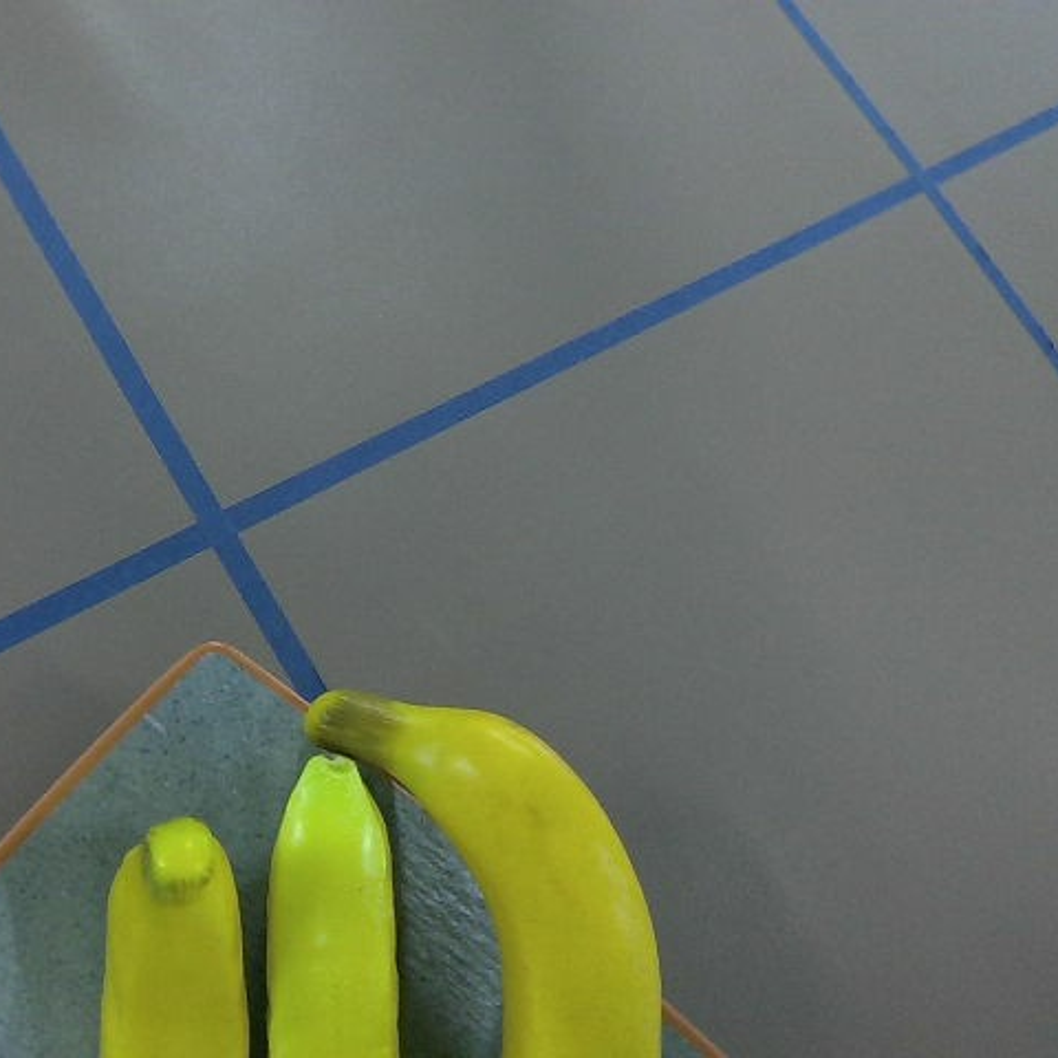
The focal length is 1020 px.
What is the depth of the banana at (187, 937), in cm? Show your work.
Real span: about 3.2 cm
Opposite edges: (106, 937), (241, 937)
Apparent span = 241 - 106 = 135 px
Depth = focal length * real span / apparent span = 1020 * 3.2 / 135 = 24.2 cm
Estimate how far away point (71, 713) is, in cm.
33.1
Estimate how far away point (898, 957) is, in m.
0.379
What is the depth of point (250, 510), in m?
0.369
